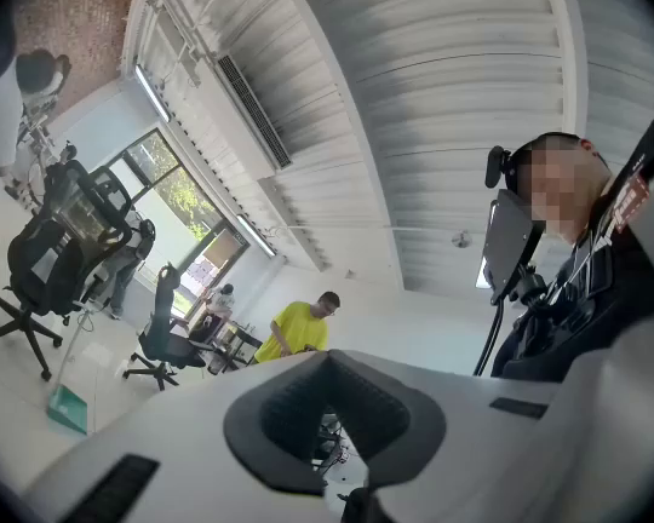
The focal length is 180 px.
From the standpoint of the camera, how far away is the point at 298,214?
4465 mm

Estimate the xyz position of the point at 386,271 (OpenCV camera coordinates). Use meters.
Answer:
(1.524, 0.267, 4.500)

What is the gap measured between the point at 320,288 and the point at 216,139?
4973 millimetres

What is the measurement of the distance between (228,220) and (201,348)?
5.133m

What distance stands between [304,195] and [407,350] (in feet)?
13.435

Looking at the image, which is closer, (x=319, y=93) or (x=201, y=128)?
(x=319, y=93)

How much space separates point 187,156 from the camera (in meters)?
4.142

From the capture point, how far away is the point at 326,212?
12.712 feet

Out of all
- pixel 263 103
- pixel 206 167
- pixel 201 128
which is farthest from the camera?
pixel 206 167

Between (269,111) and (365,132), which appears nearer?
(365,132)

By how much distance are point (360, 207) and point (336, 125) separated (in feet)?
4.932

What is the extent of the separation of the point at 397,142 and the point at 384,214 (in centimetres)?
112.6

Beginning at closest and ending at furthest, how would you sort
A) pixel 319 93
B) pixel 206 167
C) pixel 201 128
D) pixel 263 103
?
pixel 319 93
pixel 263 103
pixel 201 128
pixel 206 167

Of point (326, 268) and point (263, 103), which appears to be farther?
point (326, 268)

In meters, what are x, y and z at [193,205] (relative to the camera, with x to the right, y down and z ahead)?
(-4.286, -1.776, 4.964)

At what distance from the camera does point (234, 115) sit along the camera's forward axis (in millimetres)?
2227

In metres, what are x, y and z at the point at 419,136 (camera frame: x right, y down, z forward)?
(1.141, -1.554, 1.833)

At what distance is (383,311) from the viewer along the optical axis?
4.445 meters

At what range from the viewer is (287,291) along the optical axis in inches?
237.96

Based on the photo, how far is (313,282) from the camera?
5.892m

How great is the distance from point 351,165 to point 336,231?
1828 mm

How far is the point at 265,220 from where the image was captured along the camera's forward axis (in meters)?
5.540

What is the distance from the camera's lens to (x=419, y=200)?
8.411 ft
